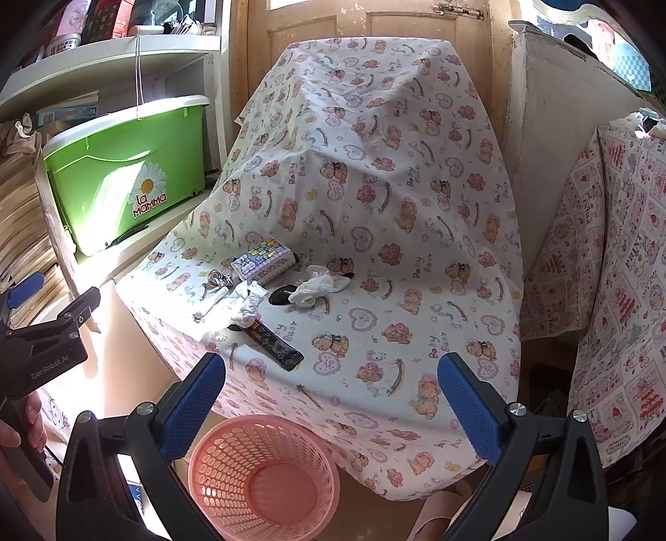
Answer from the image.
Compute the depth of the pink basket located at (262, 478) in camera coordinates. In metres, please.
Approx. 0.446 metres
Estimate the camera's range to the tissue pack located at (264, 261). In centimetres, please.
Approx. 31.8 centimetres
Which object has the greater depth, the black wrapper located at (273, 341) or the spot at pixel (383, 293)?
The spot at pixel (383, 293)
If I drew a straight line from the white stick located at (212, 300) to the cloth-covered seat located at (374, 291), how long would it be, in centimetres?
Approx. 21.3 centimetres
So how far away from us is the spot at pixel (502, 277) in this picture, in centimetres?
Approx. 31.3 centimetres
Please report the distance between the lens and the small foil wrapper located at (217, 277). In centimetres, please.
Approx. 32.8 centimetres
